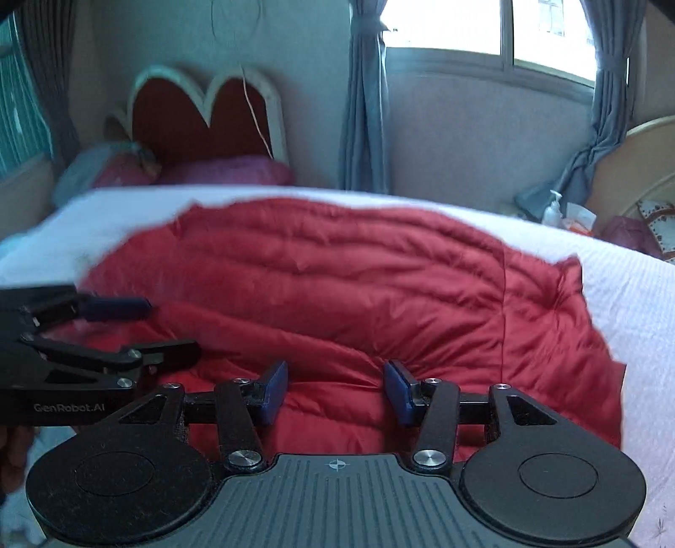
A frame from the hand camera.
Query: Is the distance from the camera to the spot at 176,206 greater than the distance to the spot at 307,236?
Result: Yes
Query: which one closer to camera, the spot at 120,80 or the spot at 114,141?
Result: The spot at 120,80
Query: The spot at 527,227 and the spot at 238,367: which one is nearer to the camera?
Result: The spot at 238,367
